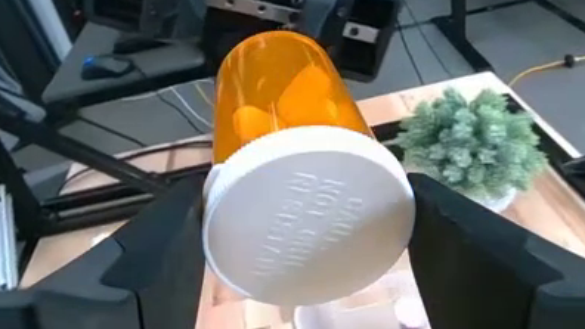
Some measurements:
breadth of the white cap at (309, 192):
41 millimeters
